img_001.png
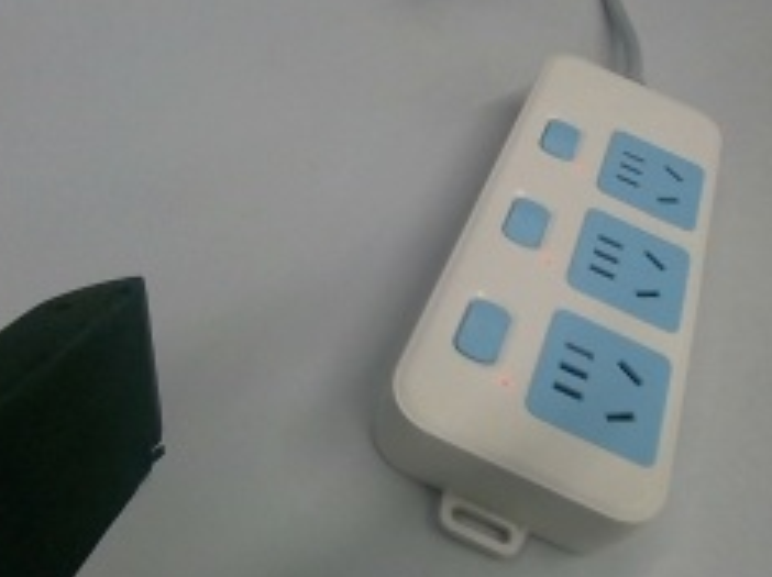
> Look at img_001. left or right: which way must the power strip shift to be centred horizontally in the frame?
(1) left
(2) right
1
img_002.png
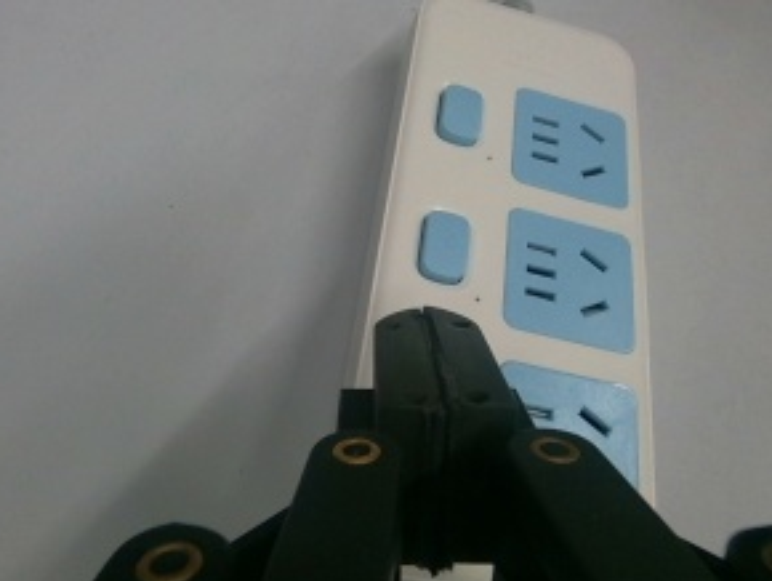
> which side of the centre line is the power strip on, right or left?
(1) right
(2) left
1
